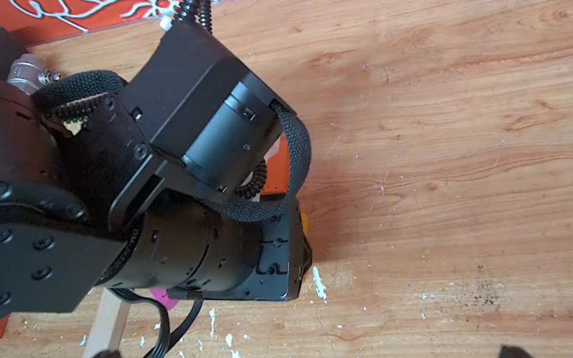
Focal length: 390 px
From where this photo was taken, how far away is point column 441, row 276, in meters? Answer in JSON.
Answer: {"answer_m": 0.332}
Find the difference in distance from the camera, point column 465, row 7 versus point column 394, row 305. (in meters) Answer in JSON.
Answer: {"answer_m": 0.130}
Range to point column 376, row 165, in meters? Answer in JSON.
Answer: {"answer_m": 0.399}
